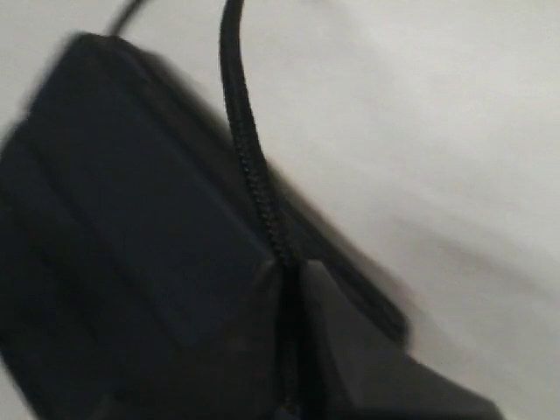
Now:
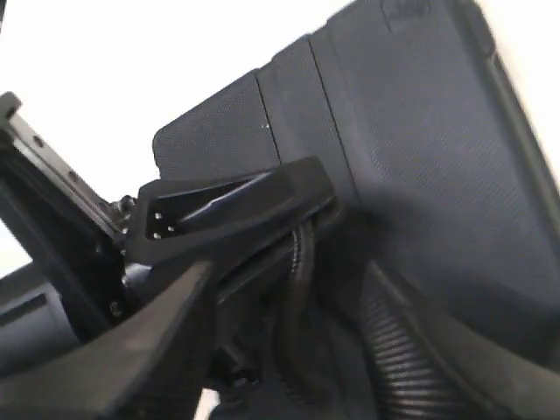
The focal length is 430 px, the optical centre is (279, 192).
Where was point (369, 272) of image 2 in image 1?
on the gripper
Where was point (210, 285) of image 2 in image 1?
on the gripper
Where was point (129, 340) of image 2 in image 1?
on the gripper
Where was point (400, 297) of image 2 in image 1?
on the gripper
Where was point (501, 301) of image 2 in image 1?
out of view
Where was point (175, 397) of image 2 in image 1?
on the gripper
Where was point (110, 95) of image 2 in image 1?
out of view
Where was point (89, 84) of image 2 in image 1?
out of view
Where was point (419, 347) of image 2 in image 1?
on the gripper
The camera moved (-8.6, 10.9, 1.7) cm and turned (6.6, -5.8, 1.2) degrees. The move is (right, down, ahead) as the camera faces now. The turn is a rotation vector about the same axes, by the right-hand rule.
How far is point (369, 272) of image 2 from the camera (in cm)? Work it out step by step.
Same point in image 1: it moves with the camera, so can't triangulate
Depth by eye: about 10.9 cm
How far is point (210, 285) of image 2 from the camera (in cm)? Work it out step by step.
Same point in image 1: it moves with the camera, so can't triangulate
Depth by eye: about 10.7 cm
